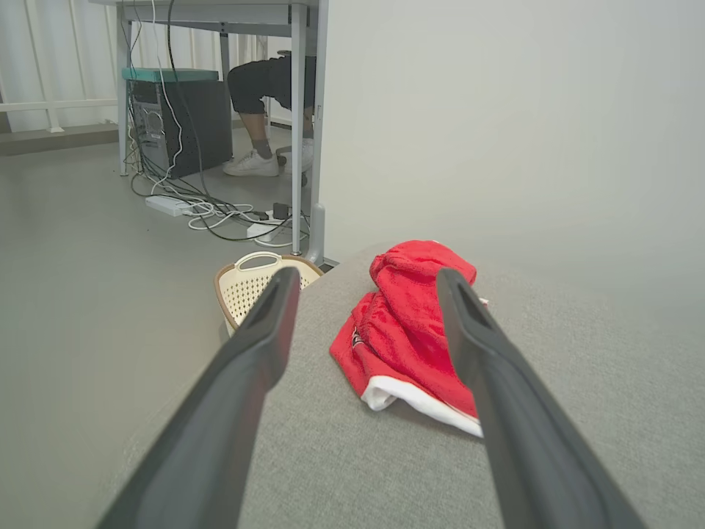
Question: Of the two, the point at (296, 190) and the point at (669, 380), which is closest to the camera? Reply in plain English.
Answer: The point at (669, 380), I think.

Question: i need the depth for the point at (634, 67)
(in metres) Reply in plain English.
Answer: Looks like 0.57 m.

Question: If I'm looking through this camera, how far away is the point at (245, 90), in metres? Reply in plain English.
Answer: 2.06 m.

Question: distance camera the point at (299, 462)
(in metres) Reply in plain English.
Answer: It's about 0.25 m away.

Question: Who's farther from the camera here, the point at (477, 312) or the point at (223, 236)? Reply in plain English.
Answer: The point at (223, 236) is further.

